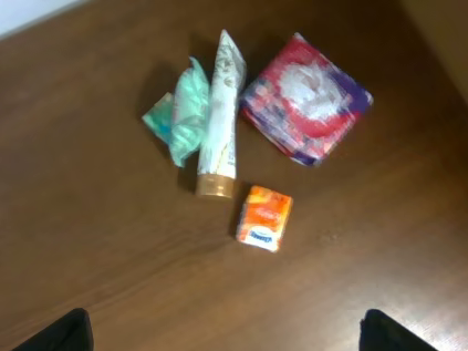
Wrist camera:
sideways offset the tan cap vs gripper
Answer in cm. My estimate is 0.9 centimetres left.
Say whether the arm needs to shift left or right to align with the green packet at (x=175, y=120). Left, I think.
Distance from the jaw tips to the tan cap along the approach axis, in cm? 34.9 centimetres forward.
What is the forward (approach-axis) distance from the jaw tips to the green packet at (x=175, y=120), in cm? 35.5 centimetres ahead.
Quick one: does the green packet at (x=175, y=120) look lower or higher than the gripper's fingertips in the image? The green packet at (x=175, y=120) is higher in the image.
